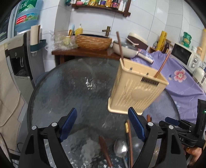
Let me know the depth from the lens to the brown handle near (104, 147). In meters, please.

0.153 m

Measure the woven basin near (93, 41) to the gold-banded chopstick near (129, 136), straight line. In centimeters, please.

70.6 cm

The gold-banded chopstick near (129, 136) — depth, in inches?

7.3 in

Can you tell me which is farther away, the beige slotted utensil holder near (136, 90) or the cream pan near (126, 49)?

The cream pan

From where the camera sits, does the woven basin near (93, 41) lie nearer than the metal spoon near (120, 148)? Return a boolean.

False

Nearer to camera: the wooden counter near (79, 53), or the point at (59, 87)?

The point at (59, 87)

